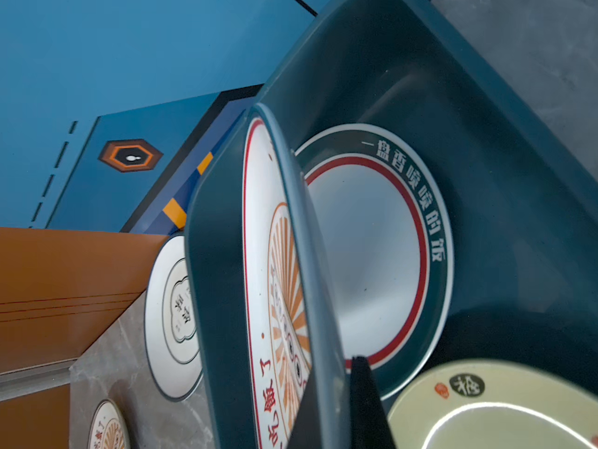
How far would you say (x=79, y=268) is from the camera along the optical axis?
457 millimetres

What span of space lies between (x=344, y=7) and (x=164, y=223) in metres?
0.327

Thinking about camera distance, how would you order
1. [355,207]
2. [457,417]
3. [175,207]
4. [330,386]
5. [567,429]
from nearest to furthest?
[330,386]
[567,429]
[457,417]
[355,207]
[175,207]

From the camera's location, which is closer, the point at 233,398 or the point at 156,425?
the point at 233,398

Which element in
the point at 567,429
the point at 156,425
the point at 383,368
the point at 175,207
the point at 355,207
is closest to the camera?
the point at 567,429

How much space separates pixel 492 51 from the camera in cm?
17.1

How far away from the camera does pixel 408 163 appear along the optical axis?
0.611 feet

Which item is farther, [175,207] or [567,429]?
[175,207]

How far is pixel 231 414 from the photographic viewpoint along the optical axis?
0.237 meters

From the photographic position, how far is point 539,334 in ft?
0.487

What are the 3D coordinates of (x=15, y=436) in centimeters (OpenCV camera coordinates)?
(-56.2, 39.4, 75.2)

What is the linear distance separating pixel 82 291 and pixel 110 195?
0.838 ft

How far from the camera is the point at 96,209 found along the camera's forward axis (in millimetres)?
354

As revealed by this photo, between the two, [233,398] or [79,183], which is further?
[79,183]

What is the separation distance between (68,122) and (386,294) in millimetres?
257

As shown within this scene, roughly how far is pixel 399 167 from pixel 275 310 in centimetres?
11.0

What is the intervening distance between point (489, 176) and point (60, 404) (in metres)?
0.979

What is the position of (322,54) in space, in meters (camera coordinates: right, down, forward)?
(0.015, -0.100, 0.189)

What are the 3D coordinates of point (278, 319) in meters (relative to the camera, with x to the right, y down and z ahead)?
(-0.009, 0.045, 0.170)

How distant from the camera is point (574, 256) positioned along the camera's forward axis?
0.441ft

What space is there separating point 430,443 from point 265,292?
124 mm

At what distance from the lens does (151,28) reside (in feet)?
0.662

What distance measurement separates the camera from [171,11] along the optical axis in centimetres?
19.5
